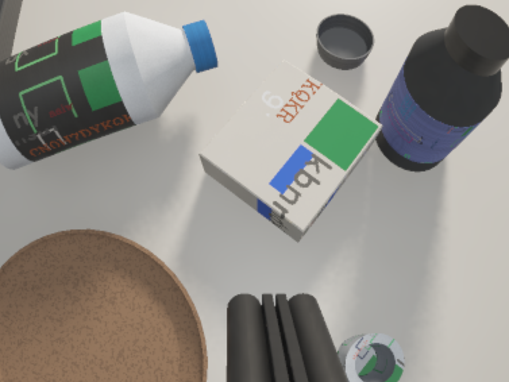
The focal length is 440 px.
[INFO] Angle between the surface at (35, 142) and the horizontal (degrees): 75
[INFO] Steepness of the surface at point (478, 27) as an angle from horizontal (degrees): 0
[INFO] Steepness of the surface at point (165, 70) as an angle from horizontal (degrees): 63
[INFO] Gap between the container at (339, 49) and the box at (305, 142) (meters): 0.030
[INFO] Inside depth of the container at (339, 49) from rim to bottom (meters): 0.012
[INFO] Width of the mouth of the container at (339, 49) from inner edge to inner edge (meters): 0.036
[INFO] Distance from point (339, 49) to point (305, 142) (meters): 0.090
